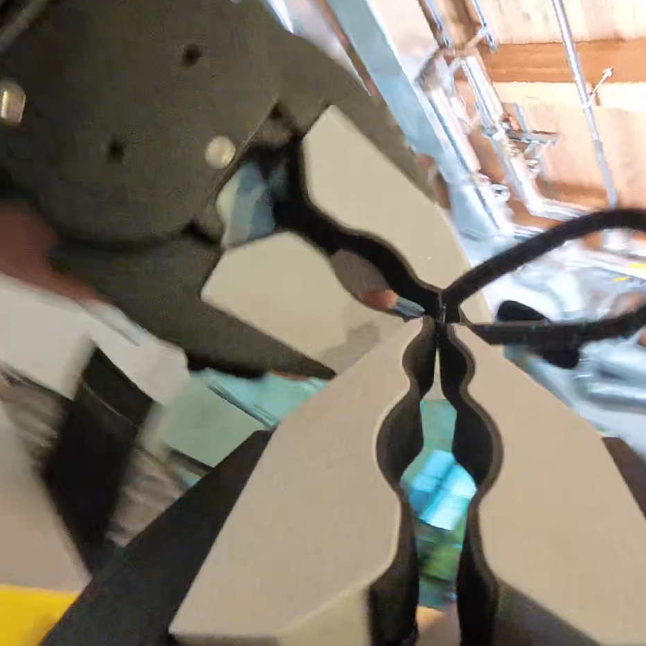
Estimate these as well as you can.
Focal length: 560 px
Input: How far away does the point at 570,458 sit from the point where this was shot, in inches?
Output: About 3.2 in.
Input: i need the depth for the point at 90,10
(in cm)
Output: About 14.5 cm.
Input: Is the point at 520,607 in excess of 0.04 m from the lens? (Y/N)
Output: Y.
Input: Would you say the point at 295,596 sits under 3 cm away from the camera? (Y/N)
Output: N.
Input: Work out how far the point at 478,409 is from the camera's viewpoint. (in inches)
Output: About 3.8 in.
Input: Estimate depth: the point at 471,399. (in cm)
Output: About 9.9 cm.
